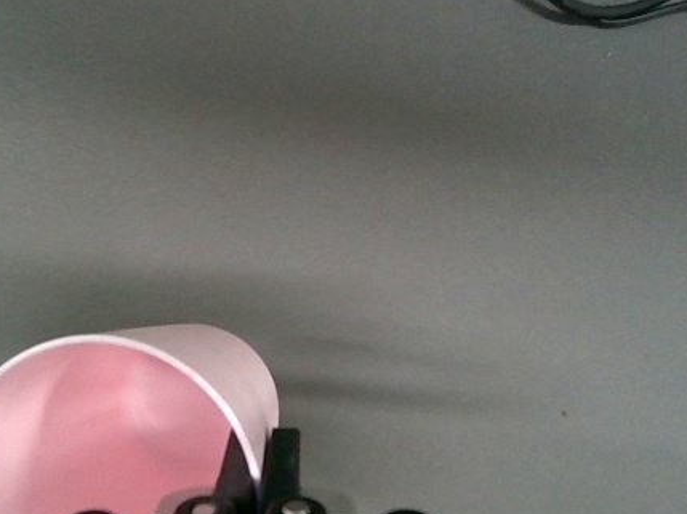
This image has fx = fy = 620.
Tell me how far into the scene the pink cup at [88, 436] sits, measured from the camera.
Looks like 7.0 inches.
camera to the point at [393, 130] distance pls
It's about 10.2 inches away.
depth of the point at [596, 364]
Estimated at 10.7 inches.
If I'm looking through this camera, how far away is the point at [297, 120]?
Somewhere near 10.1 inches.
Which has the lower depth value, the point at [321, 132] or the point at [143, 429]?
The point at [143, 429] sits closer.
